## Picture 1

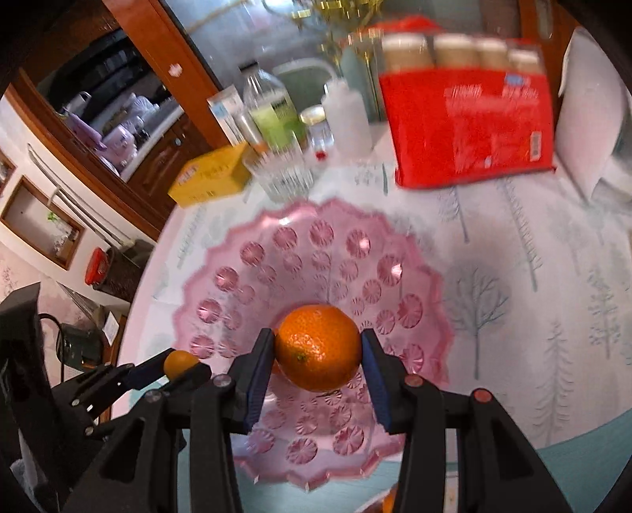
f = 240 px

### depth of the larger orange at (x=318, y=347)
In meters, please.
About 0.102 m

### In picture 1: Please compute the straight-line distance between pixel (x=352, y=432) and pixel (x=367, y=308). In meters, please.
About 0.121 m

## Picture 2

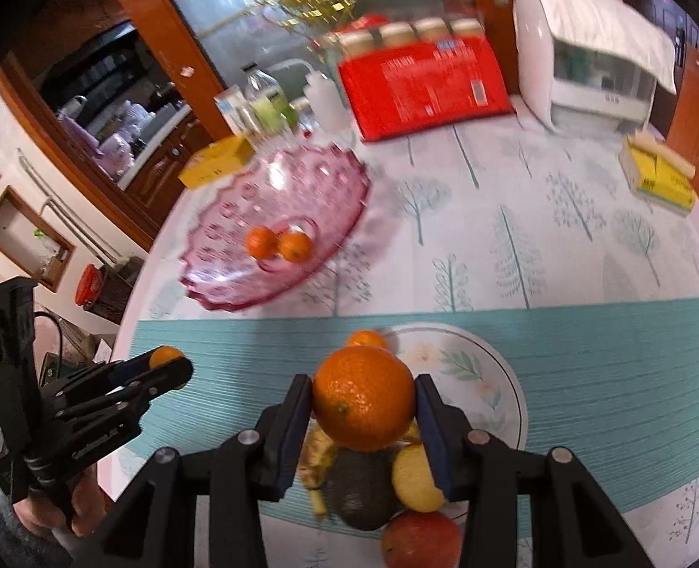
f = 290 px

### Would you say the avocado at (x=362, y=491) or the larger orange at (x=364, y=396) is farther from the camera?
The avocado

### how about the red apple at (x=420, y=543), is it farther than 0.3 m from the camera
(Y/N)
N

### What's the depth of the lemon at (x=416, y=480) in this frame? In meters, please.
About 0.162 m

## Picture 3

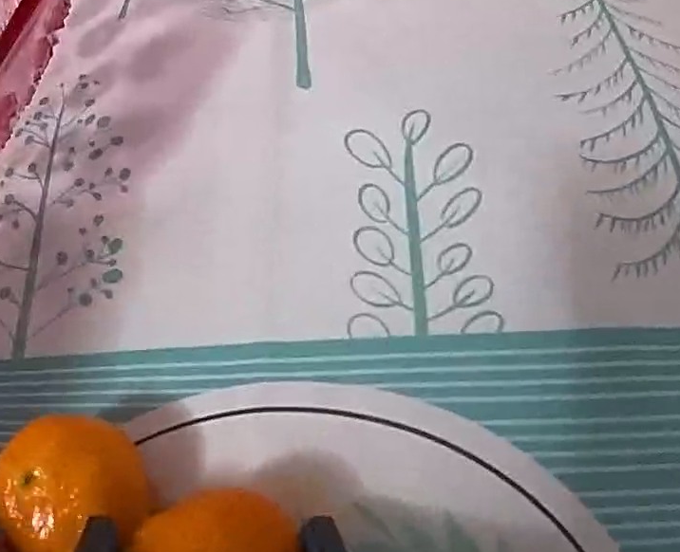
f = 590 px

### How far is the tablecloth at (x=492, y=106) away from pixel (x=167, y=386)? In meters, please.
About 0.125 m

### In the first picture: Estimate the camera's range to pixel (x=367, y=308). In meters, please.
About 0.236 m

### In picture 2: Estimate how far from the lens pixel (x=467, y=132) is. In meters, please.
About 0.426 m

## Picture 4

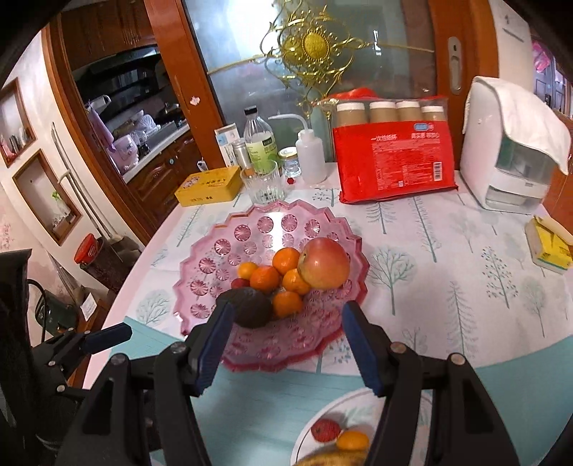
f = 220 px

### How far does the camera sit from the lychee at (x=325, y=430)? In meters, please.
About 0.174 m

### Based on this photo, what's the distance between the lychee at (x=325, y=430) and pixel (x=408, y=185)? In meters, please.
About 0.436 m

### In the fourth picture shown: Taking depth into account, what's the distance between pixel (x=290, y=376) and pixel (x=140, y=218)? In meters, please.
About 1.247 m

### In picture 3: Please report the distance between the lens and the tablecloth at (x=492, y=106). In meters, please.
About 0.167 m

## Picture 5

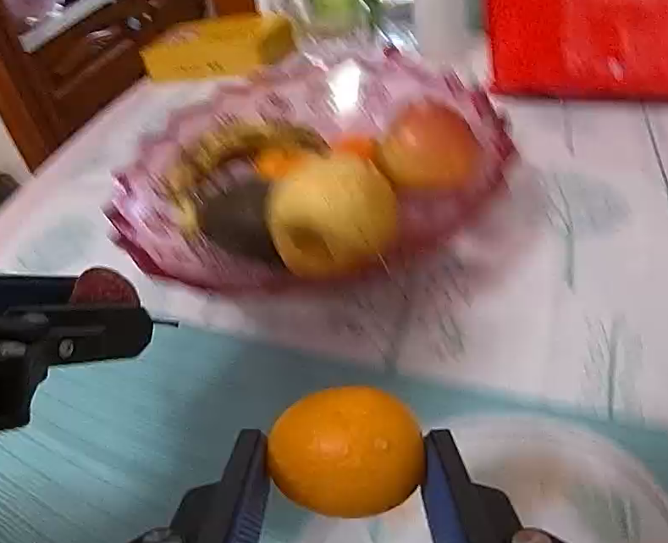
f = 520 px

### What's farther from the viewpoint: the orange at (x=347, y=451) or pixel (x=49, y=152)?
Pixel (x=49, y=152)

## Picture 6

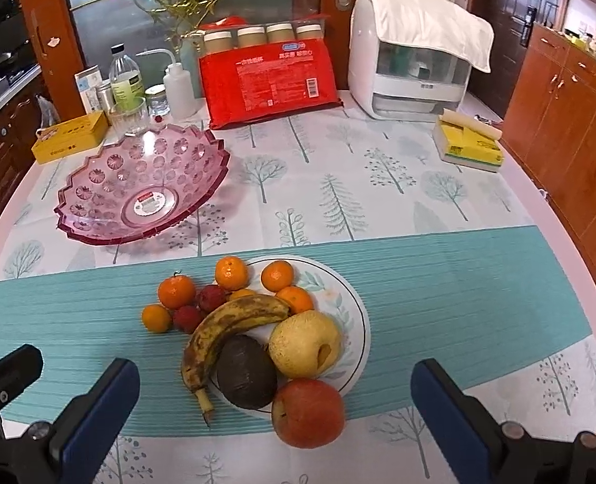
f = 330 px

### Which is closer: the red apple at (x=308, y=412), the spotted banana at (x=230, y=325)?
The red apple

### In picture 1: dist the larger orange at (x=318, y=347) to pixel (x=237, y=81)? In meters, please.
About 0.520 m

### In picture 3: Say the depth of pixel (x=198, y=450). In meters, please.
About 0.141 m

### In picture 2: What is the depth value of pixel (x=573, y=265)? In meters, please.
About 0.261 m

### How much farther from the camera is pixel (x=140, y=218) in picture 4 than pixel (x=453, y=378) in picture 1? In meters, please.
0.883 m

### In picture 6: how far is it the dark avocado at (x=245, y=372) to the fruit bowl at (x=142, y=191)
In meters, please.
About 0.371 m

